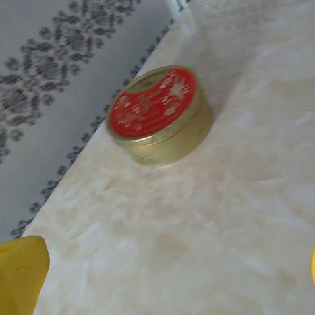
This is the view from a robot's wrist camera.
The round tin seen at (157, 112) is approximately 0.088 meters in width.
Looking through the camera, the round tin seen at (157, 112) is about 0.231 meters away.
